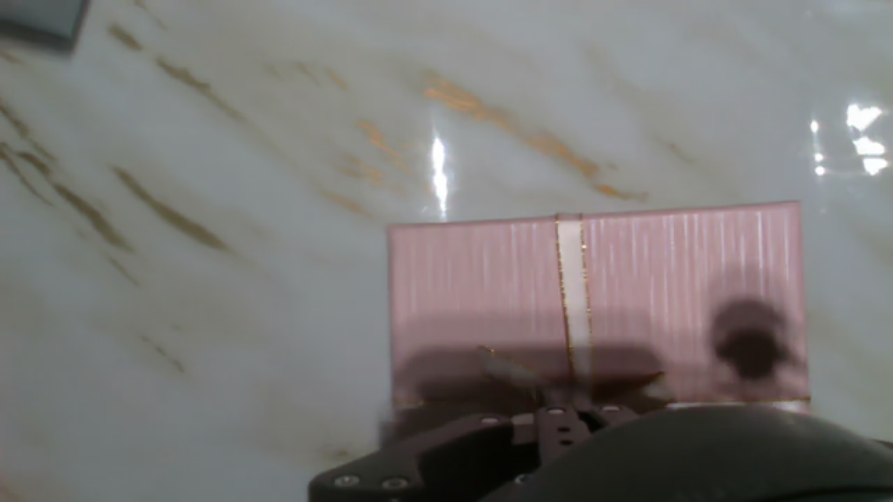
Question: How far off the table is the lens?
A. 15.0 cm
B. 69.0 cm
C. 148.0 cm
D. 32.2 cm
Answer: D

